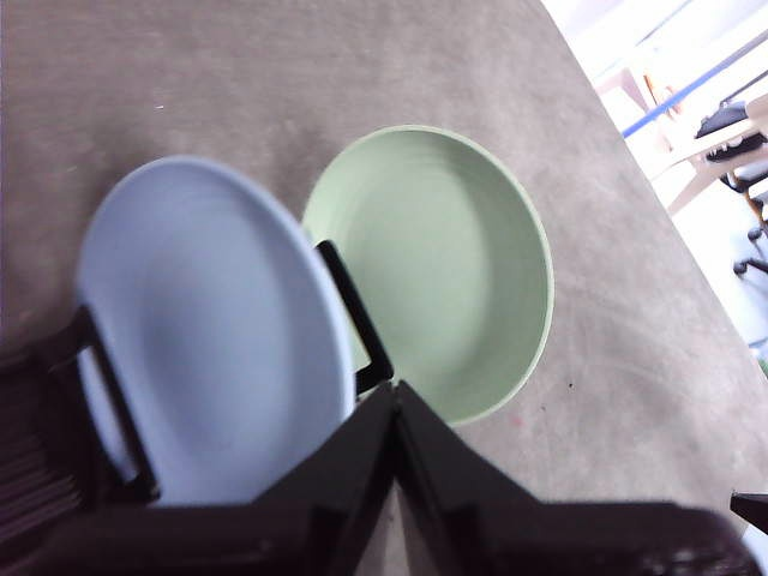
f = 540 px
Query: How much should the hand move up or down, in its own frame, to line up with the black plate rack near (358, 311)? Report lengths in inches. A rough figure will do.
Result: 3 down
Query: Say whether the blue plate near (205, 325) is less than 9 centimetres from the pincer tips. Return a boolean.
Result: False
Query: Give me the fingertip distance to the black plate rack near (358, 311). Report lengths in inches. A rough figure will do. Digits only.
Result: 10
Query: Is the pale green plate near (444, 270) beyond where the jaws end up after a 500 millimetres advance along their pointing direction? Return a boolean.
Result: False
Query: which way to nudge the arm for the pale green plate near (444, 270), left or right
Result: right
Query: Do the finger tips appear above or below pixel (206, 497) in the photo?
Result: Above
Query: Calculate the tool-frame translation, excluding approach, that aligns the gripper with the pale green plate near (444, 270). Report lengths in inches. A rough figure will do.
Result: 1 to the right / 2 down
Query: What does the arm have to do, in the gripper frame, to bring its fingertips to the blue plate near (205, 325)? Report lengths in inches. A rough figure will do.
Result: 4 to the left / 2 down / 7 forward
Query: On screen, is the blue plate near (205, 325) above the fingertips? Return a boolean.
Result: True
